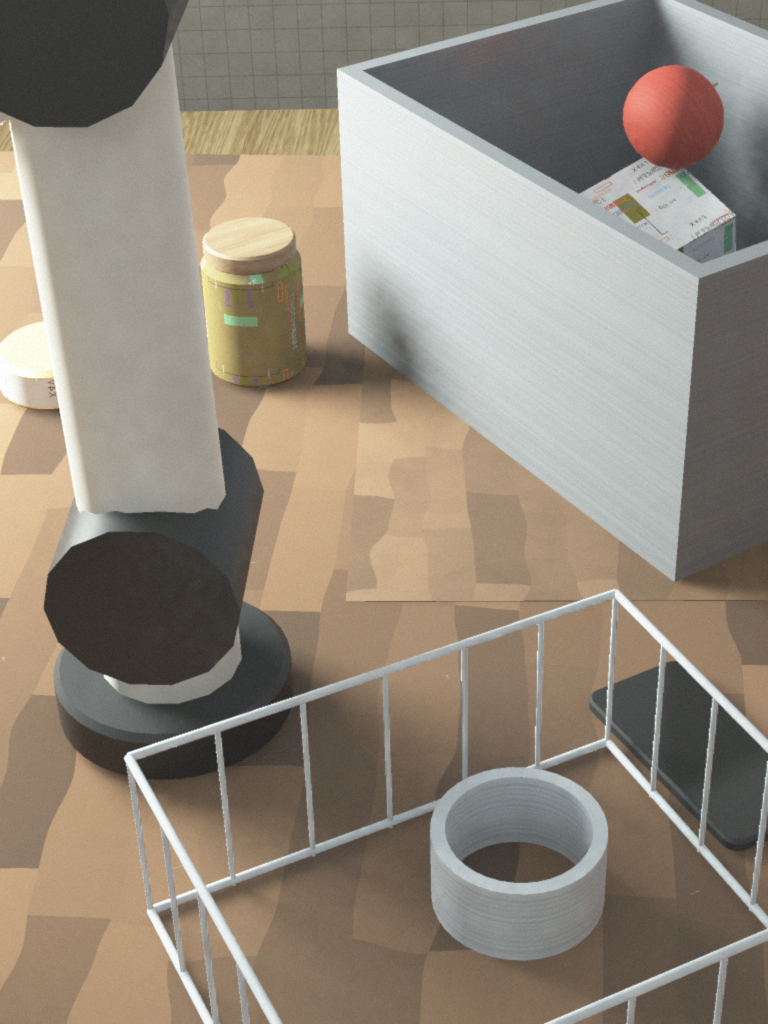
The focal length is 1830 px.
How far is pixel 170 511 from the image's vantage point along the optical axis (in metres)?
0.973

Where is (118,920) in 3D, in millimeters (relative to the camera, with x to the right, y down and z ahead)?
(-139, 214, 959)

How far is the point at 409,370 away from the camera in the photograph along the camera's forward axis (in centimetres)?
139.5

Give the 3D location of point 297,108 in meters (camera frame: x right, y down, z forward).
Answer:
(-0.176, -0.821, 3.727)

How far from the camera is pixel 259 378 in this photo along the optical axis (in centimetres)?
138.4

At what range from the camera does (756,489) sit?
1.183 metres

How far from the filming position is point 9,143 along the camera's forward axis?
11.902 ft

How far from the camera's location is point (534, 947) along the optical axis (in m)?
0.924

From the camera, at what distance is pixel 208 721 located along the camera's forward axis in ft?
3.388

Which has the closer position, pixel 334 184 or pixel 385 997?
pixel 385 997

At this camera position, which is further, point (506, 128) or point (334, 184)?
point (334, 184)

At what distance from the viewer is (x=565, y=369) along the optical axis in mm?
1208

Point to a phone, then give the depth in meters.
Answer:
[690, 749], 1.042 meters

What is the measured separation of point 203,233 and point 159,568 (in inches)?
27.72

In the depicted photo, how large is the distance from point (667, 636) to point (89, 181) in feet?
1.574

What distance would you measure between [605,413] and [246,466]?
0.262m

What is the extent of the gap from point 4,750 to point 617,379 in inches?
17.38

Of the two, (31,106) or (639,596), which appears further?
(639,596)
